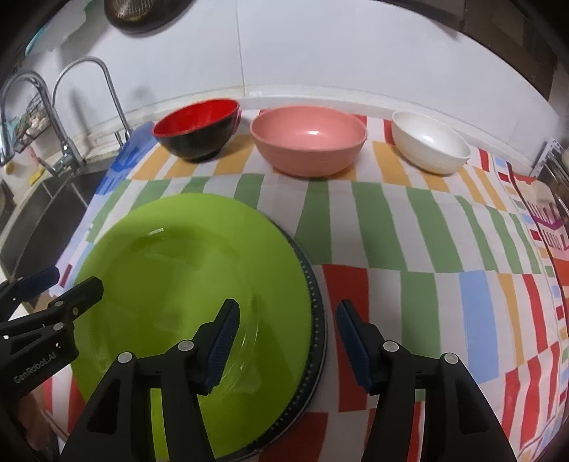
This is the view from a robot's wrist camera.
### Between the lime-green plate at (x=185, y=277) and the pink bowl at (x=308, y=142), how much farther out is the latter? Tell me briefly.
By about 0.088 m.

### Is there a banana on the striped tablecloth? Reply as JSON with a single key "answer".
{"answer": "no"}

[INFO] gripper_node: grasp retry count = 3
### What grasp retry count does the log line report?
3 retries

### In this picture, how far from the camera is the spot at pixel (x=414, y=101)? Tell me briefly.
About 0.257 m from the camera.

### For this image, determine the depth of the spot at pixel (x=411, y=131). Answer in a sentence.
It's about 0.248 m away.

### What's the z-distance of the red-and-black bowl at (x=195, y=131) from the camera? Tell me briefly.
0.184 m from the camera.

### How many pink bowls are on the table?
Just one

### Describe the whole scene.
A table with a colorful striped cloth holds a large green dish and several smaller bowls in a row toward the back. Black robotic gripper parts reach in from the bottom and left edges. A metal sink with curved faucets is on the left, beside a white wall.

